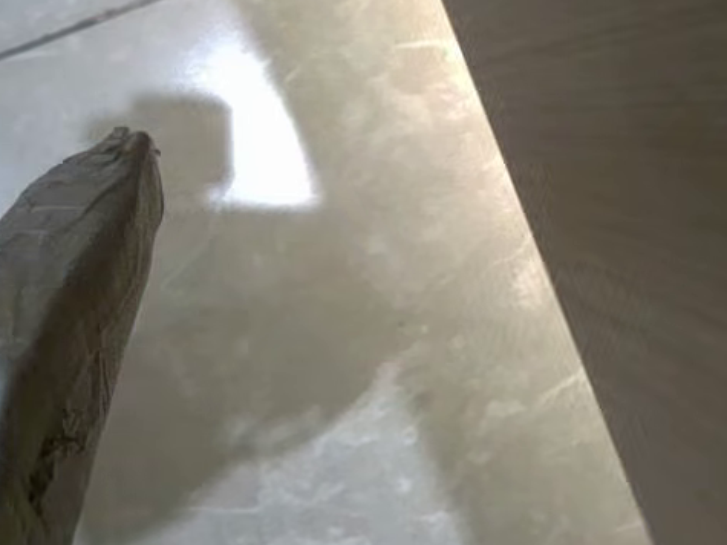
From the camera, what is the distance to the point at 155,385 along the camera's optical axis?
1.962 ft

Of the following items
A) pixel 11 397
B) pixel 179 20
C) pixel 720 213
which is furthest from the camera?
pixel 179 20

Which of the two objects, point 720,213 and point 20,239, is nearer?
point 20,239

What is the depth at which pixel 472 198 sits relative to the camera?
60.5 cm

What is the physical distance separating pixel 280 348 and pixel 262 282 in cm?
4.2

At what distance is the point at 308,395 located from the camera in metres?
0.61

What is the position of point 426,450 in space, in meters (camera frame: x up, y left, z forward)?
(-0.112, -0.040, 0.624)

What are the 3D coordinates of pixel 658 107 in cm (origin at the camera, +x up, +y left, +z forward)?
(3.5, -6.2, 20.1)

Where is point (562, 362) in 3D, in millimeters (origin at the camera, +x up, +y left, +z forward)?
(-57, -129, 629)

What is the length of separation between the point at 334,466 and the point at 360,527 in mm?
43

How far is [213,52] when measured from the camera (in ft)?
1.89

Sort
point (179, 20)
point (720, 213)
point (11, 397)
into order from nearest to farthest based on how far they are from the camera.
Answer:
point (11, 397) < point (720, 213) < point (179, 20)

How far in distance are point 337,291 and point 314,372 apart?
0.05 metres

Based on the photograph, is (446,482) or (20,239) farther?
(446,482)

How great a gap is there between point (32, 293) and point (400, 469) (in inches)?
21.51

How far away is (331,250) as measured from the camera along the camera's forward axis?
1.966ft

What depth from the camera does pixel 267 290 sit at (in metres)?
0.60

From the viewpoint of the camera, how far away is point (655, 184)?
0.22m

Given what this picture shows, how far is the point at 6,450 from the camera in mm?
81

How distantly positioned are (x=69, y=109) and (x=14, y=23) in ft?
0.18

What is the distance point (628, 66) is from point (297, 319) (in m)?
0.41

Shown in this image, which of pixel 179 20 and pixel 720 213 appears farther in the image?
pixel 179 20

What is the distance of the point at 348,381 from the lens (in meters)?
0.61
